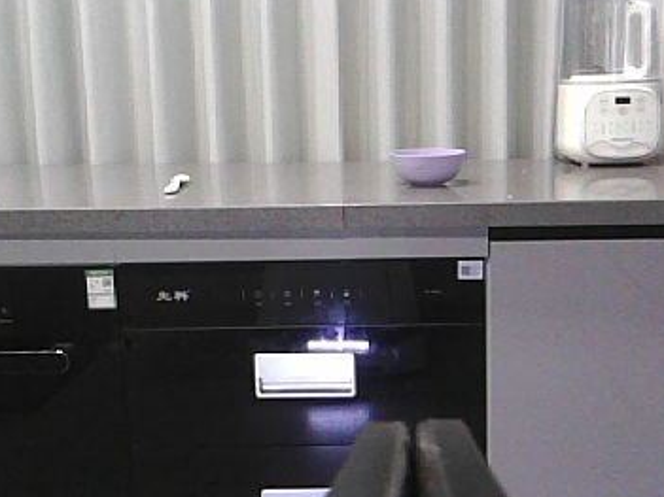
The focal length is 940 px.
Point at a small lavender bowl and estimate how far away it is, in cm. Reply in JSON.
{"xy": [426, 167], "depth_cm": 159.4}
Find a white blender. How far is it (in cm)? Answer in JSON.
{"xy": [608, 116], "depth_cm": 183.4}
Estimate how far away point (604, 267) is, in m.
1.473
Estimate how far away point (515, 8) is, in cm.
203.2
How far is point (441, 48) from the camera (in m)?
2.018
